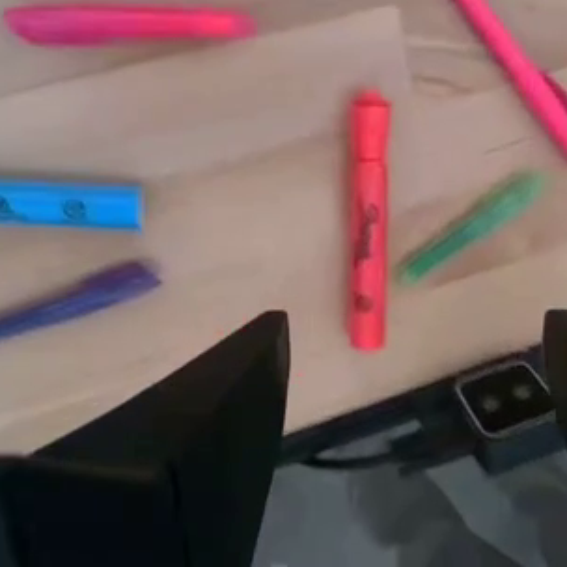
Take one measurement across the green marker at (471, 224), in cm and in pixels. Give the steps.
Real size ~ 8.6 cm
Edges: (400, 271), (543, 179)
Size in pixels = sqrt((543 - 400)**2 + (271 - 179)**2) = 170 px
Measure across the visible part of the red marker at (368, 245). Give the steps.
Real size ~ 12.2 cm
Edges: (367, 349), (370, 92)
Size in pixels = sqrt((370 - 367)**2 + (349 - 92)**2) = 257 px
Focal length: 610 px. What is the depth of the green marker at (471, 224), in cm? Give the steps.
Depth = focal length * real size / size in pixels = 610 * 8.6 / 170 = 30.9 cm
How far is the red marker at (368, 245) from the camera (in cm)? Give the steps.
Depth = focal length * real size / size in pixels = 610 * 12.2 / 257 = 29.0 cm
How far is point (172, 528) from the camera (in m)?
0.058
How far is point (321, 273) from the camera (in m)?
0.293
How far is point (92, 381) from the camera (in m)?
0.281
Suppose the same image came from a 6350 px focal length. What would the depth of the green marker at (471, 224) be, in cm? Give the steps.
Depth = focal length * real size / size in pixels = 6350 * 8.6 / 170 = 321.2 cm
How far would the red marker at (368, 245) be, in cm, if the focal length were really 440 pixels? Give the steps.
Depth = focal length * real size / size in pixels = 440 * 12.2 / 257 = 20.9 cm
